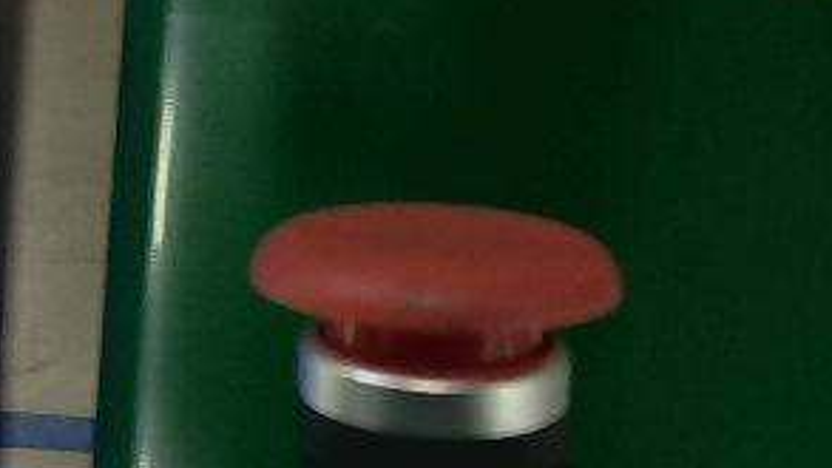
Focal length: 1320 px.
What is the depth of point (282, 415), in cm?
29.6
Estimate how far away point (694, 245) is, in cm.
29.5
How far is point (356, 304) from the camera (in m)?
0.14
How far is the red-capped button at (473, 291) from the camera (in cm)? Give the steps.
Actual size ≈ 4.2 cm
Edges: (252, 272), (614, 304)
Apparent size = √((614 − 252)² + (304 − 272)²) = 363 px
Depth = focal length × actual size / apparent size = 1320 × 4.2 / 363 = 15.3 cm
